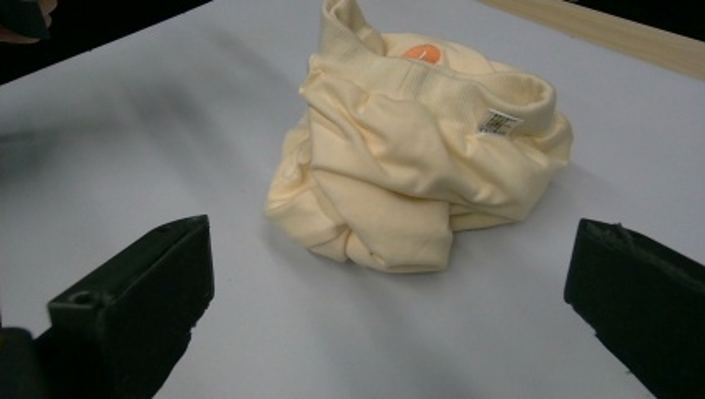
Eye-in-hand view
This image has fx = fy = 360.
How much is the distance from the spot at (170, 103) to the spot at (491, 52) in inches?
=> 12.5
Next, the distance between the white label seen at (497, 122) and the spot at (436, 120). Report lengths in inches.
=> 1.3
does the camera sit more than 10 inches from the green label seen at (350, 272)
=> Can't see any green label
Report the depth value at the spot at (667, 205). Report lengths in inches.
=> 8.7
